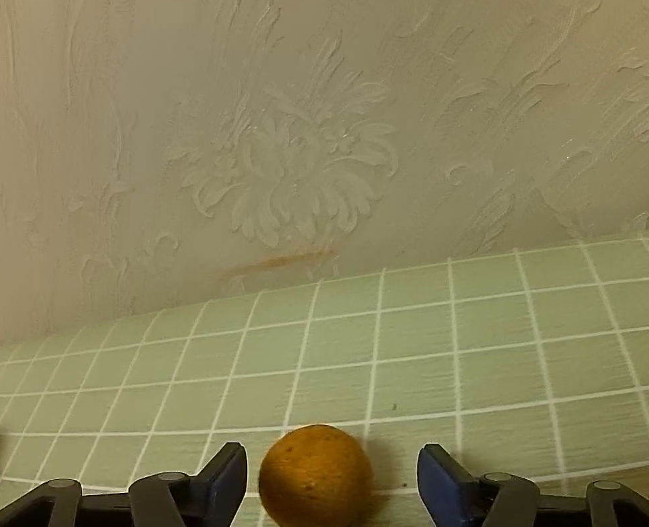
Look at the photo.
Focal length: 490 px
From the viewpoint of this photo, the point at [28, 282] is 367 mm away.
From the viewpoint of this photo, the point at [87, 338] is 328 mm away.
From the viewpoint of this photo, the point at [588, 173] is 251 mm away.
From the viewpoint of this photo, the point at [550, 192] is 263 mm away.
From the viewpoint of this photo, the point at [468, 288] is 245 mm away.
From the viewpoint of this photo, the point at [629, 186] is 247 mm away.
